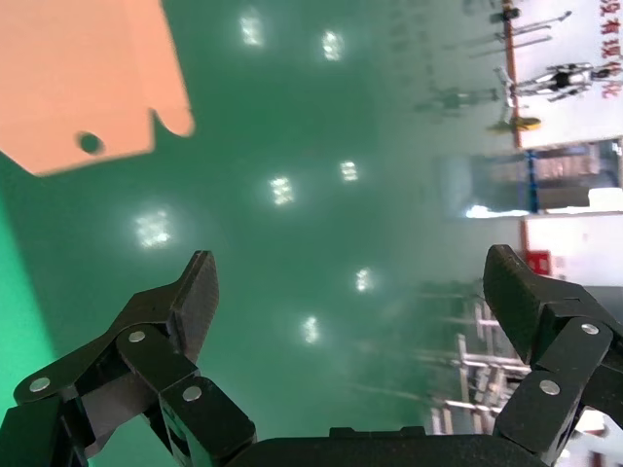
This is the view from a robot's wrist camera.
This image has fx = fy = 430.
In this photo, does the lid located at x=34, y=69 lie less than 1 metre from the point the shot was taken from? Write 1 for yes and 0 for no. 1
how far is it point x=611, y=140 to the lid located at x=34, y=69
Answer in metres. 4.28 metres
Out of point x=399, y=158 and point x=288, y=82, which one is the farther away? point x=399, y=158
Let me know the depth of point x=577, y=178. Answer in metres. 3.69 metres
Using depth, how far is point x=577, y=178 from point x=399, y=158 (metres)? 3.13 metres
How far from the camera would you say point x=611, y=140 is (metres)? 3.55 metres
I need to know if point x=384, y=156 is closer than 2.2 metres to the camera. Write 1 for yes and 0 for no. 1
